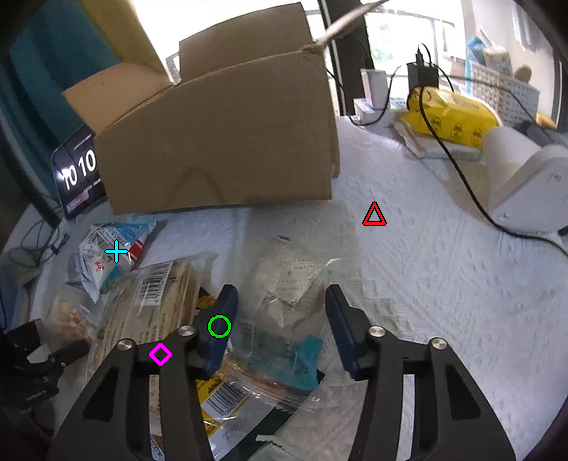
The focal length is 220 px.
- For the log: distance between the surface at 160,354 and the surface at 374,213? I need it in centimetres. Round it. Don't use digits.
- Seventeen centimetres
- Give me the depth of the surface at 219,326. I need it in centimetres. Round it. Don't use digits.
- Nine centimetres
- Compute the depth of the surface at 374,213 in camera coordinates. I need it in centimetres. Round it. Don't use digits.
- Seventeen centimetres
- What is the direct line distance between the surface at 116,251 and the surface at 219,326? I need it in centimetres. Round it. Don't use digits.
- Sixteen centimetres
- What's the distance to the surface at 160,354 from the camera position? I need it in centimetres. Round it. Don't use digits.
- Six centimetres
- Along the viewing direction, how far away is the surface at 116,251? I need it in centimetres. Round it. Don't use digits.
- Seventeen centimetres
